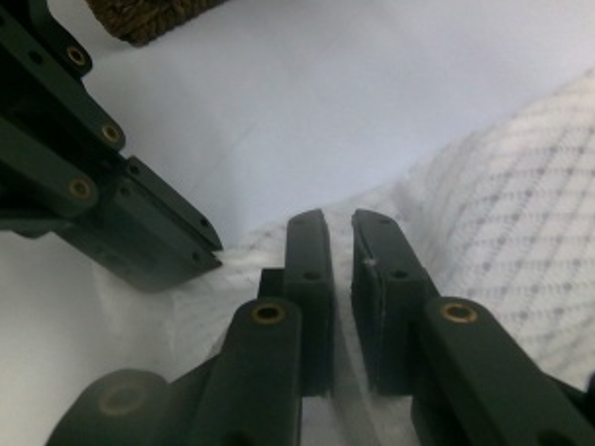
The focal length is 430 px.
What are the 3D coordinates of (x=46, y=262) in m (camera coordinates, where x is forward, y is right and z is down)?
(0.158, -0.093, 0.015)

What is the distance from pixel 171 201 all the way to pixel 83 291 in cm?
5.2

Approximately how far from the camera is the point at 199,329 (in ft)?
0.416

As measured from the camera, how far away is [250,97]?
0.558ft

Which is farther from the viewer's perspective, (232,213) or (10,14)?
(232,213)

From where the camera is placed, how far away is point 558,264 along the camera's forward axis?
10.3cm

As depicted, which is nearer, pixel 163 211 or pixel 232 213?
pixel 163 211

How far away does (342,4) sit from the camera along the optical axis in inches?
7.11

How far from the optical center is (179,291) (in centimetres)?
14.4

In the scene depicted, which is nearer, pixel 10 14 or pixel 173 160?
pixel 10 14

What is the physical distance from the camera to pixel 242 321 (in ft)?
0.221

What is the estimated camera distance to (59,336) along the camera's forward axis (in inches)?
5.76

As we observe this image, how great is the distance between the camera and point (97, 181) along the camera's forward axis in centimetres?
11.6

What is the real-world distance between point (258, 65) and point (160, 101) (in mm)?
43

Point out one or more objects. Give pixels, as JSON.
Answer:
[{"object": "mesh", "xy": [594, 199]}]

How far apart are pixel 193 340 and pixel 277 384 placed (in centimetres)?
7.8

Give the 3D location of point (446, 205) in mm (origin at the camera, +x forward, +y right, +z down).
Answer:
(124, 44, -5)

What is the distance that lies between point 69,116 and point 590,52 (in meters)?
0.175
